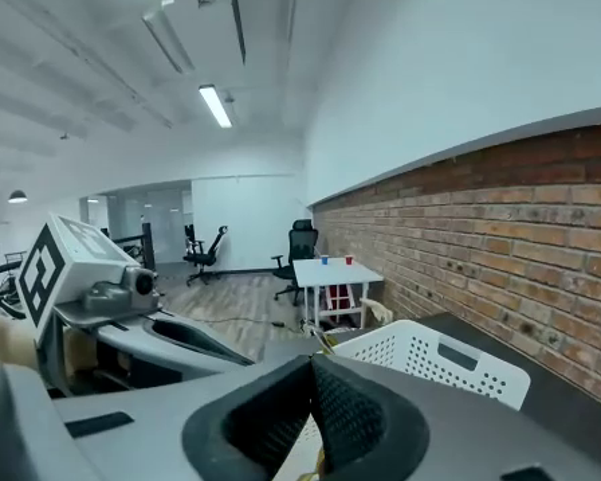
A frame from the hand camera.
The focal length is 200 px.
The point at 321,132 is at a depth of two hundred fifty-seven centimetres.
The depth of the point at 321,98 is two hundred forty-two centimetres.
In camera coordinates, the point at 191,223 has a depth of four hundred thirty-five centimetres.
